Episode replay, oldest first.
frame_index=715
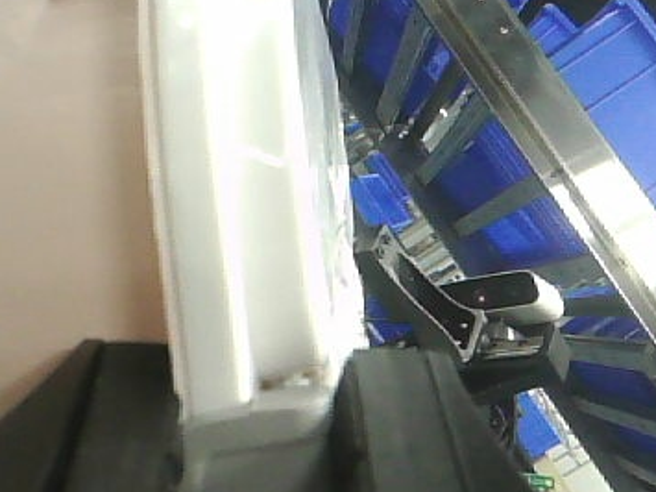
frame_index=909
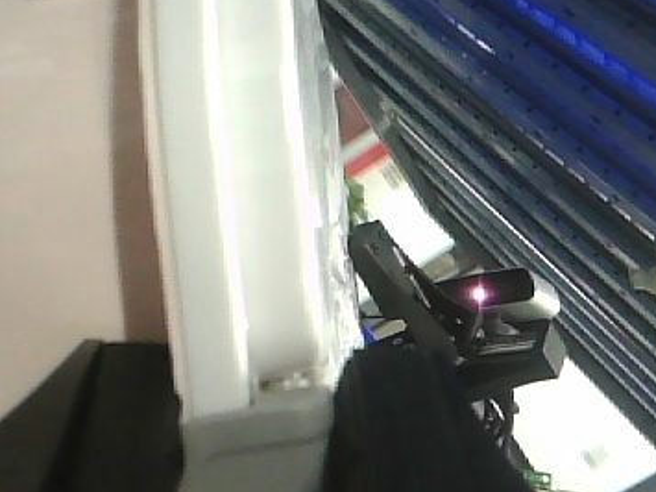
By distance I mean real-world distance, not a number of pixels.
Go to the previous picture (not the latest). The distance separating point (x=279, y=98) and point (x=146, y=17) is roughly 2 cm.
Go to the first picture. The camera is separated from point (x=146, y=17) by 10 cm.
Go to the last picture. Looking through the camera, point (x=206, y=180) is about 11 cm away.
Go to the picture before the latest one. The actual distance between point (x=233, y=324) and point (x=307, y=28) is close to 5 cm.
